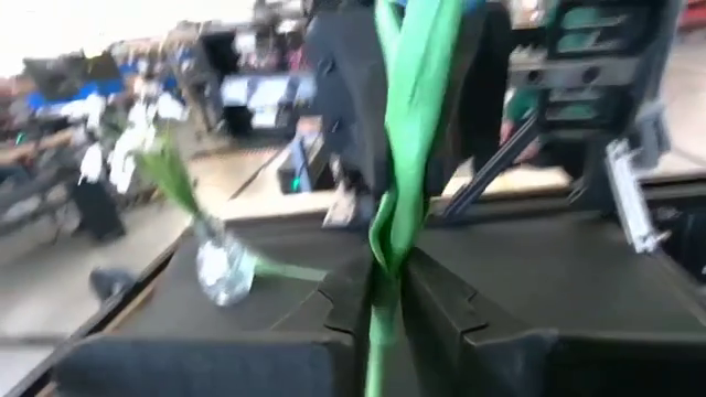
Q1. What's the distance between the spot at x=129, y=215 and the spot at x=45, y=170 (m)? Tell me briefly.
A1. Straight line: 0.77 m.

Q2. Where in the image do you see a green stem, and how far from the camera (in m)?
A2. x=385, y=259, 0.09 m

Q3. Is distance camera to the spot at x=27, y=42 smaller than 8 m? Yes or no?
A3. Yes.

